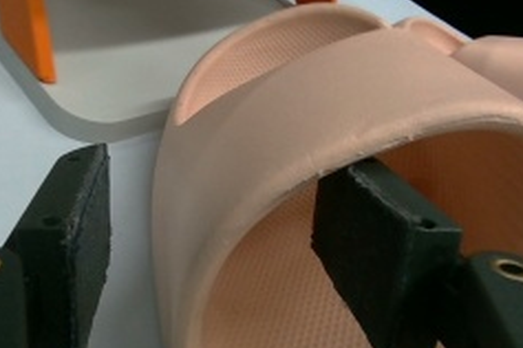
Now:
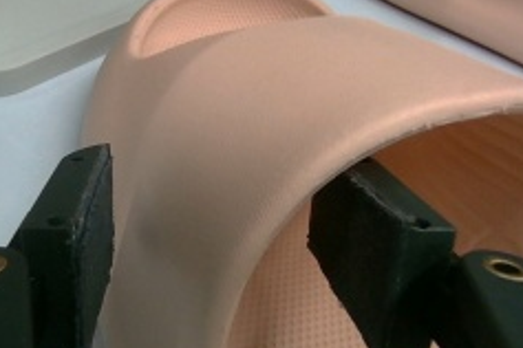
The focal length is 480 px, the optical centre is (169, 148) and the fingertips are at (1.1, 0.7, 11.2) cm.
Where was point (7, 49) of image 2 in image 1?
[109, 105]
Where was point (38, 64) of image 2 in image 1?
[132, 122]
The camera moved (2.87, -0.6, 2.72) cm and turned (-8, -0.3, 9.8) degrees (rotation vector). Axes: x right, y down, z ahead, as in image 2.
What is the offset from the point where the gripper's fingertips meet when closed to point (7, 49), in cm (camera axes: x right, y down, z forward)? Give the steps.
Match in image 1: (109, 105)
Lens distortion: small
Without the rotation = (109, 105) rotated by (8, 0.3, -9.8) degrees = (98, 48)
Parallax in x = 98 - 7 = 91 px
Pixels from centre = 98 - 169 = -71 px
Depth = (focal length × move right - pixels from centre × move ahead) / parallax = (480 × 2.87 - (-71) × 2.72) / 91 = (1377.6 - (-193.12)) / 91 = 1570.72 / 91 = 17.3 cm
Right of the camera = (x - centre x) × depth / focal length = (7 - 169) × 17.3 / 480 = -5.8 cm
Down from the camera = (y - centre y) × depth / focal length = (49 - 148) × 17.3 / 480 = -3.6 cm
Offset = (right, down, depth) - fingertips = (-5.8, -3.6, 17.3) - (1.1, 0.7, 11.2) = (-6.9, -4.3, 6.1) cm
If I closed now, would that point be between the fingertips? no
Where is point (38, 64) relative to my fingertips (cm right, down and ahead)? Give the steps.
Match in image 1: (132, 122)
Lens distortion: small
Without the rotation = (132, 122) rotated by (8, 0.3, -9.8) degrees = (124, 61)
Parallax in x = 124 - 38 = 86 px
Pixels from centre = 124 - 169 = -45 px
Depth = (focal length × move right - pixels from centre × move ahead) / parallax = (480 × 2.87 - (-45) × 2.72) / 86 = (1377.6 - (-122.4)) / 86 = 1500 / 86 = 17.4 cm
Right of the camera = (x - centre x) × depth / focal length = (38 - 169) × 17.4 / 480 = -4.7 cm
Down from the camera = (y - centre y) × depth / focal length = (64 - 148) × 17.4 / 480 = -3.0 cm
Offset = (right, down, depth) - fingertips = (-4.7, -3.0, 17.4) - (1.1, 0.7, 11.2) = (-5.8, -3.7, 6.2) cm
If I closed now, would that point be between the fingertips? no
